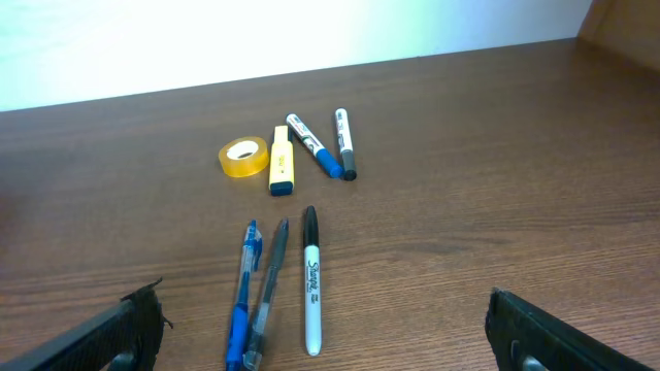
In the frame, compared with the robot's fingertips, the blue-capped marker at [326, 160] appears higher.
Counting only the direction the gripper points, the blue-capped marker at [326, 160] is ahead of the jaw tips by 277 mm.
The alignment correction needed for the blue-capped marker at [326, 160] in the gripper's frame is 3 mm to the left and 59 mm down.
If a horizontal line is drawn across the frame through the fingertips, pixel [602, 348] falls below it.
